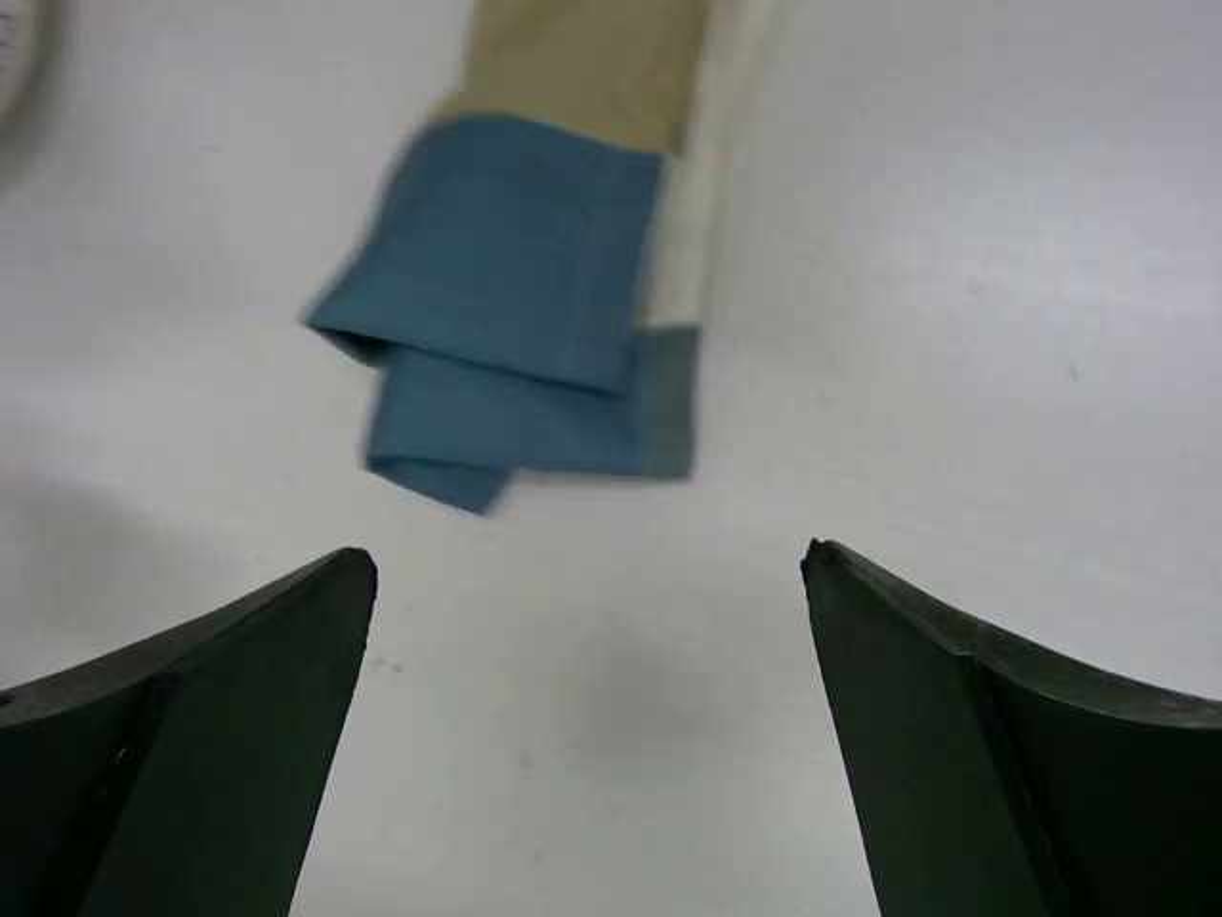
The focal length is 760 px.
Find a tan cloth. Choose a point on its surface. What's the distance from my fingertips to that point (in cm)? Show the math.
Where the fingertips would meet: at (588, 561), depth ≈ 14.9 cm
Tan cloth: at (596, 67), depth ≈ 29.1 cm
Ahead = object depth − fingertip depth = 29.1 − 14.9 = 14.2 cm
Right of the fingertips ≈ -0.2 cm
Down from the fingertips ≈ -17.3 cm
Straight-line distance = √(ahead² + right² + down²) = √(14.2² + (-0.2)² + (-17.3)²) = 22.4 cm
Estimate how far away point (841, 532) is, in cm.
29.5
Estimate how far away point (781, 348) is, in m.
0.299
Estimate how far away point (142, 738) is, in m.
0.077
